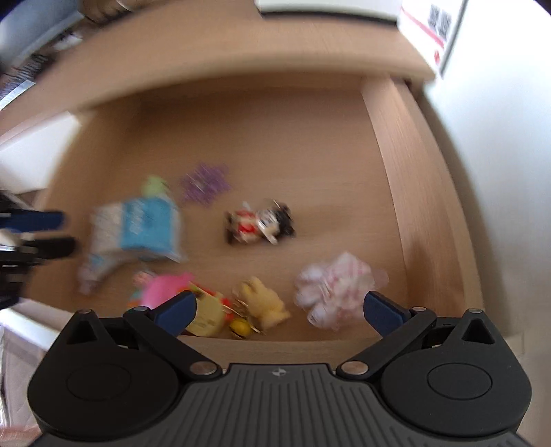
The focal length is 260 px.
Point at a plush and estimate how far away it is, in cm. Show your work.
Pixel: (263, 303)
Opposite edges: (248, 312), (276, 292)
Apparent size = √((276 - 248)² + (312 - 292)²) = 34 px
True size ≈ 3.0 cm
Distance from the camera = focal length × true size / apparent size = 260 × 3.0 / 34 = 22.9 cm
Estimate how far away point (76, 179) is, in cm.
26.3
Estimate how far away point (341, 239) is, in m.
0.247
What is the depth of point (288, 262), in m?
0.241
